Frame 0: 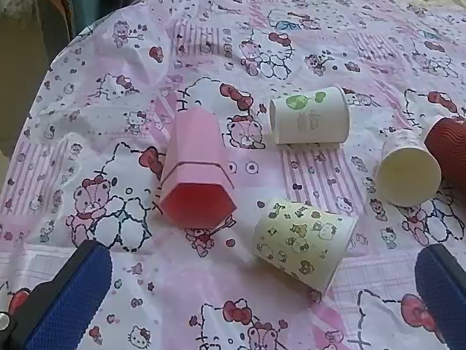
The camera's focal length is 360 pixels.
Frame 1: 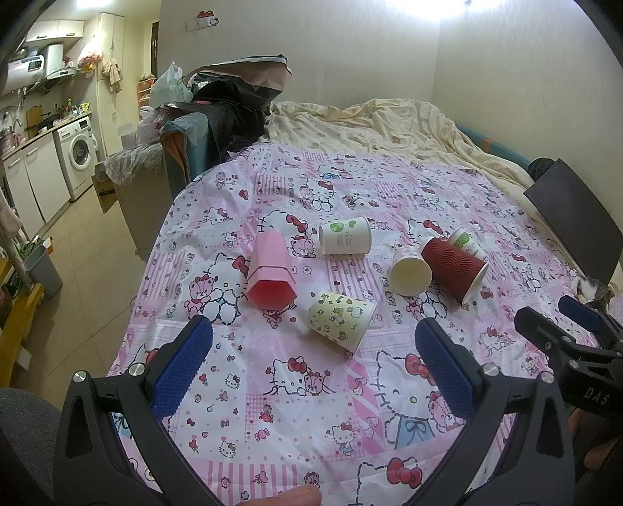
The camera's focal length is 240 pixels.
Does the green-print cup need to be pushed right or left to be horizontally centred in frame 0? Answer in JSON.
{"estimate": "left"}
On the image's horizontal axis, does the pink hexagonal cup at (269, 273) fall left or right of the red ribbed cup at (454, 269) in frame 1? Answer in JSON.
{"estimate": "left"}
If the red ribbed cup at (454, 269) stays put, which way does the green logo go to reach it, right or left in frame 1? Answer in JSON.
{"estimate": "right"}
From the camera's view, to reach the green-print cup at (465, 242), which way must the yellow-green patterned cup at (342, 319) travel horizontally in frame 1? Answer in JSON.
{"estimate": "right"}
